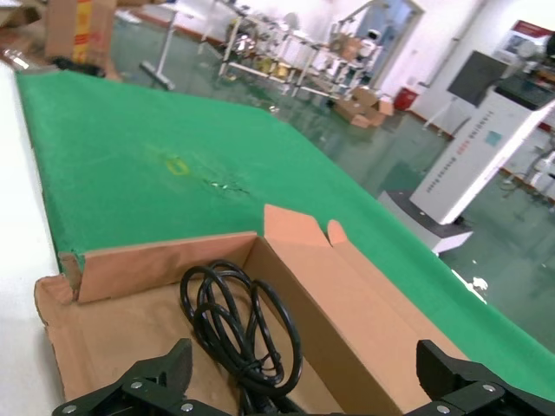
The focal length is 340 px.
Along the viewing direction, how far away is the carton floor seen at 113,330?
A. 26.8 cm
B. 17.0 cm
A
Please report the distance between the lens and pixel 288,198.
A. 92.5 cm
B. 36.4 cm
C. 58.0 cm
C
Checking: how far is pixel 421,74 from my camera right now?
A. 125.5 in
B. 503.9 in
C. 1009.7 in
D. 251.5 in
D
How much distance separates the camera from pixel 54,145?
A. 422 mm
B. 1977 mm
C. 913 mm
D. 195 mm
A
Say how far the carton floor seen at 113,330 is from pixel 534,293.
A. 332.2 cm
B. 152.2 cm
A
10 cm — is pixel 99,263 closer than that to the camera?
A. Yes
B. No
B
